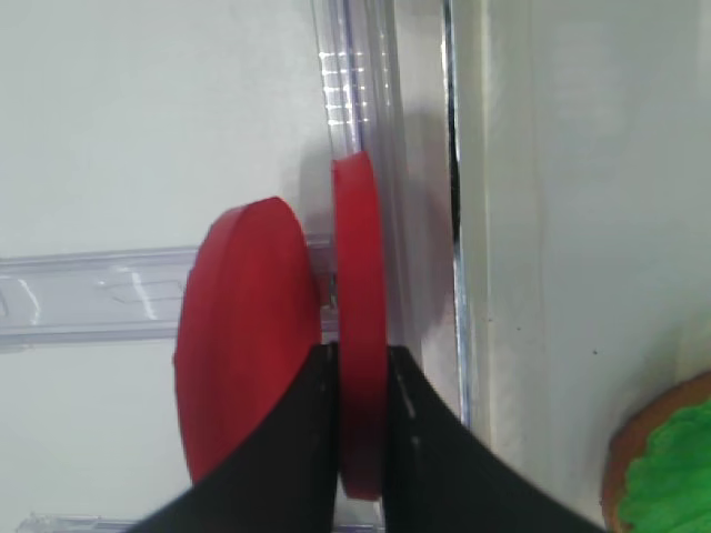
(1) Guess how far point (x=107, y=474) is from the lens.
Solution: 0.231 m
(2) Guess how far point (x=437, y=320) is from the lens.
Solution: 0.183 m
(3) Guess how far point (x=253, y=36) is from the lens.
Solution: 0.158 m
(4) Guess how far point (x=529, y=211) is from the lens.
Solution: 0.166 m
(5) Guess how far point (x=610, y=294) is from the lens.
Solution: 0.172 m
